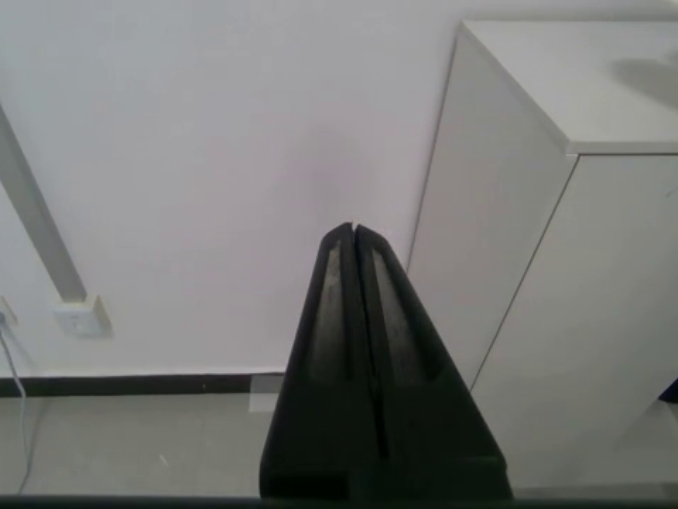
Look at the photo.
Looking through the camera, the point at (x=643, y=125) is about 12.3 inches away.
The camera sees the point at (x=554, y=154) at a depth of 12.8 inches.
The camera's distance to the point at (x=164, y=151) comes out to 22.4 inches.
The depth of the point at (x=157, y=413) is 35.7 inches.
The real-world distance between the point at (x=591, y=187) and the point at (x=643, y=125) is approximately 2.1 inches.
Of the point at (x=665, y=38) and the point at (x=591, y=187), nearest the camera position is the point at (x=591, y=187).
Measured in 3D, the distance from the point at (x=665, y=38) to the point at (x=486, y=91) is 7.0 inches.
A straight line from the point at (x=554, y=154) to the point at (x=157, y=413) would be 34.1 inches long.
